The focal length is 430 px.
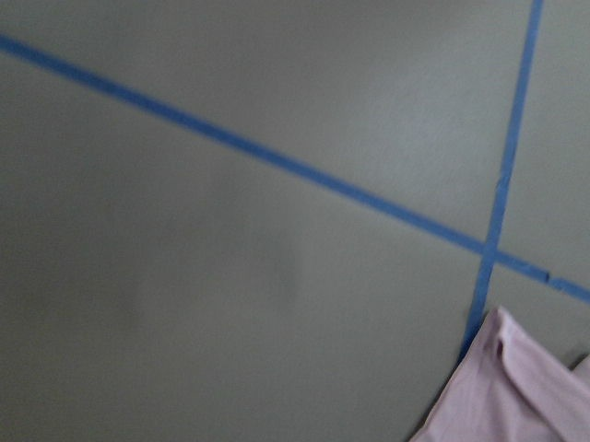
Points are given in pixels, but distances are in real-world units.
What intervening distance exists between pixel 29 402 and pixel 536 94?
0.342 m

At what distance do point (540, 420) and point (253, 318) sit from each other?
7.22 inches

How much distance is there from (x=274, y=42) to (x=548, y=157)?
0.625 ft

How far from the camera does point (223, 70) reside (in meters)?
0.239

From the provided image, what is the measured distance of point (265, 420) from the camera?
0.730ft

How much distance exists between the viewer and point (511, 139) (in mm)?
276

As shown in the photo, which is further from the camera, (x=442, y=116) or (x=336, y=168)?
(x=442, y=116)

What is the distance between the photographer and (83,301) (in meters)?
0.212

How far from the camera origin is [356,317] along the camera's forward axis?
0.238m

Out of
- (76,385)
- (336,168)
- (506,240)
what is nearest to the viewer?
(76,385)

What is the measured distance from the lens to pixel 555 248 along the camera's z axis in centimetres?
27.4

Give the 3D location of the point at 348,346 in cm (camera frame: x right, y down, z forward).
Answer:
(2.9, 6.8, 23.6)

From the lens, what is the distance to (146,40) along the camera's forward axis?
0.232 metres

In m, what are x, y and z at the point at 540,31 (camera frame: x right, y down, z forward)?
(0.166, -0.130, 0.289)

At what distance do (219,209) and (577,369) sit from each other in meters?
0.239

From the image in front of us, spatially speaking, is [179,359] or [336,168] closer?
[179,359]

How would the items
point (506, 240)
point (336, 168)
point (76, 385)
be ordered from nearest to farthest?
point (76, 385), point (336, 168), point (506, 240)

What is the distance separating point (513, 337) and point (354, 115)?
0.534ft

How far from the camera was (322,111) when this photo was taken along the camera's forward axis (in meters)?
0.247

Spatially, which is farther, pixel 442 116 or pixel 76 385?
pixel 442 116

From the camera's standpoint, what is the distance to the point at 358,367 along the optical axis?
237mm

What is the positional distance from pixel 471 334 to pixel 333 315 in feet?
0.286

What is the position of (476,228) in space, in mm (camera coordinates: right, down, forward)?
(111, 3, 263)
